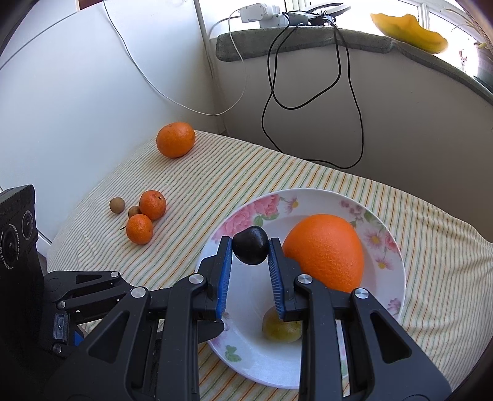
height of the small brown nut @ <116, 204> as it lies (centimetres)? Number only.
1.9
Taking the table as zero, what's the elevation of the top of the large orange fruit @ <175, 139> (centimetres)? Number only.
5.1
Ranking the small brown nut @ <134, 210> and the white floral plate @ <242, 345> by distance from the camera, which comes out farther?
small brown nut
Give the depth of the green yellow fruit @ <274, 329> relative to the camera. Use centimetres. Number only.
10.6
